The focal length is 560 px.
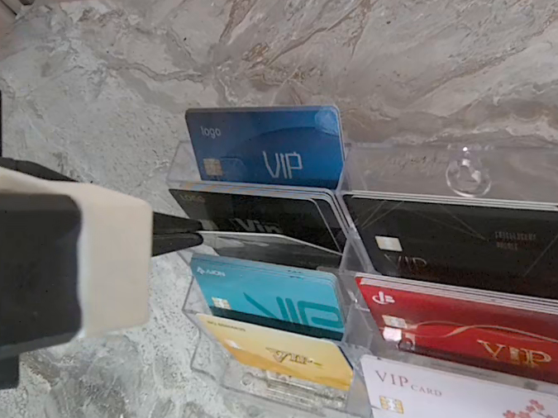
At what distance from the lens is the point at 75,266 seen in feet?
0.413

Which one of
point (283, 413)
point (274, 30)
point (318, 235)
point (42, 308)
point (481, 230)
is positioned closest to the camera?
point (42, 308)

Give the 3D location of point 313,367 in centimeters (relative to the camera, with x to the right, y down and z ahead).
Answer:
(1.9, 7.9, 28.4)

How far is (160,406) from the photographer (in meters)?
0.349

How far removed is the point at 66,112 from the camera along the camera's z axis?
567 millimetres

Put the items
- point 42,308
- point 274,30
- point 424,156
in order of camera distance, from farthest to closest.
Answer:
point 274,30 > point 424,156 > point 42,308

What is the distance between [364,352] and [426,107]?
0.176 m

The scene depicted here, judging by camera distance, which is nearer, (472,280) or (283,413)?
(472,280)

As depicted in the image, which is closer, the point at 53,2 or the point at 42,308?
the point at 42,308

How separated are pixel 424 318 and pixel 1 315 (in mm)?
166

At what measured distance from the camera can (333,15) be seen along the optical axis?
44.7 centimetres

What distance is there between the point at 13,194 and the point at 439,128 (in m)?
0.279

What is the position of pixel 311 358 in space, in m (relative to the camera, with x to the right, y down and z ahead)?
(0.017, 0.073, 0.277)

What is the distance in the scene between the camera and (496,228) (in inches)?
7.93

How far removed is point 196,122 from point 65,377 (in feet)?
0.722

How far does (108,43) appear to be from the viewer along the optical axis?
588 mm

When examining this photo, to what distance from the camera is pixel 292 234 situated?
26.4 cm

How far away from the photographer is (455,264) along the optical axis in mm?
229

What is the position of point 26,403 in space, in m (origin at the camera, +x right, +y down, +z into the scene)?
(-0.178, 0.133, 0.407)

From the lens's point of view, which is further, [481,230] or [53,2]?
[53,2]

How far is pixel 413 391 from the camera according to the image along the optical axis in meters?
0.237

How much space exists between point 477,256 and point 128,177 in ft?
1.073

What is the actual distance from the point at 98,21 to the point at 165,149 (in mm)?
224
